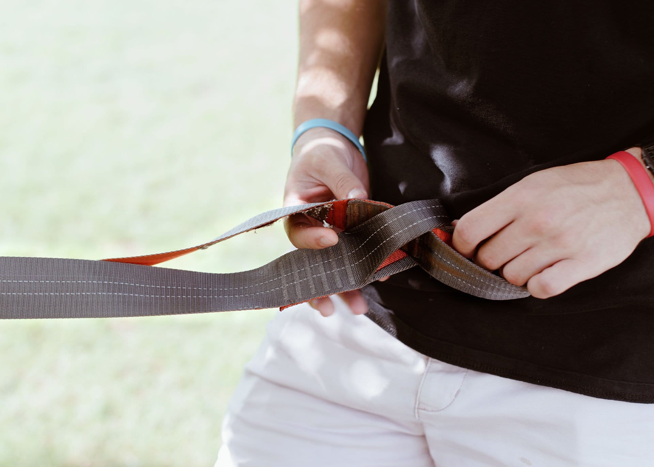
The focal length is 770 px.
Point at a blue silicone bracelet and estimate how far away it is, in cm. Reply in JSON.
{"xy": [331, 127], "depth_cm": 74.0}
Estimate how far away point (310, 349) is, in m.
0.733
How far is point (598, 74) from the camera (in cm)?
58.5
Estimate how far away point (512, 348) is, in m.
0.631
